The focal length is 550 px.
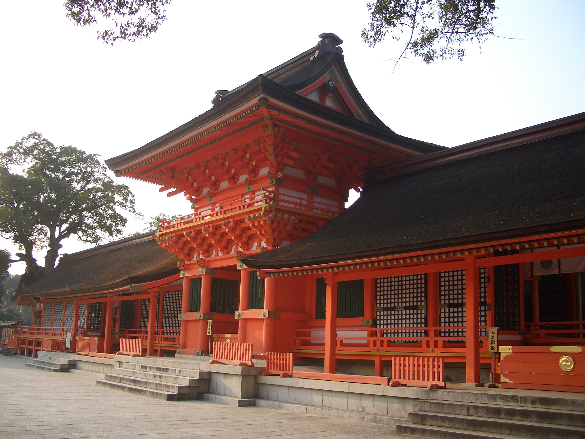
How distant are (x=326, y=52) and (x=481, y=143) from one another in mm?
7804

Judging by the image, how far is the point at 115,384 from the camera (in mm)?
16344

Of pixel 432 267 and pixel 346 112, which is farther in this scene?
pixel 346 112

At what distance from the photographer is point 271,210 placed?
15.7m

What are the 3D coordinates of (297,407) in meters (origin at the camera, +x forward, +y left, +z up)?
(12.29, -0.11, -4.16)

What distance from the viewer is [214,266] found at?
18531 millimetres

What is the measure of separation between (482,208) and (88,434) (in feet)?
27.9

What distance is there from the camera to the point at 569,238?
8.97m

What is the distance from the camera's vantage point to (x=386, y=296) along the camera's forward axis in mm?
14734

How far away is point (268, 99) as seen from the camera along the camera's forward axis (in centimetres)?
1427

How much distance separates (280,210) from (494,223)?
699 centimetres

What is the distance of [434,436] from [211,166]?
12194mm

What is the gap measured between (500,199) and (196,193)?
1147 centimetres

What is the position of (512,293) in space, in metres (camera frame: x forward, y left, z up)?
(12.91, -5.11, -1.73)

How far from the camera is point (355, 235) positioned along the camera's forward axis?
44.8 ft

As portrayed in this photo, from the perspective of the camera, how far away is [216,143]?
17.5 meters

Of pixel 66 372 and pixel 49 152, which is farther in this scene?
pixel 49 152

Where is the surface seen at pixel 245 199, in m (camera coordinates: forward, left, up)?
(16.89, 1.43, 0.62)

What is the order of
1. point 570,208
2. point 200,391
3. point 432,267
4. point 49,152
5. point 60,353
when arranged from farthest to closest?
point 49,152
point 60,353
point 200,391
point 432,267
point 570,208

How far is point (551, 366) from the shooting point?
9.70m

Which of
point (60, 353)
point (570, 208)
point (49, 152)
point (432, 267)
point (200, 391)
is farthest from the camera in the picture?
point (49, 152)

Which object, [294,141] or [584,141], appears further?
[294,141]

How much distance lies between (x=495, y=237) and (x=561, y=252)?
1.43 meters
